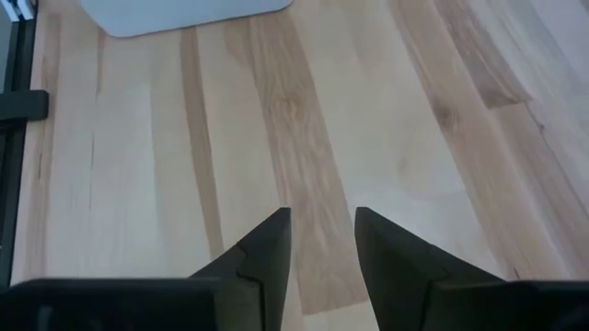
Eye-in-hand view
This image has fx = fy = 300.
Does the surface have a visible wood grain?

Yes, it does.

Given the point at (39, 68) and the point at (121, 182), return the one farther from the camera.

point at (39, 68)

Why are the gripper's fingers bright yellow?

They aren't yellow; they're black.

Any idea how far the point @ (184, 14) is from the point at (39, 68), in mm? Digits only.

134

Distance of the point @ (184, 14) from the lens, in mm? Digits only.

251

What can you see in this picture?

Black gripper fingers hover over a wooden surface, with part of a pale object at the top and a dark bar along the left edge.

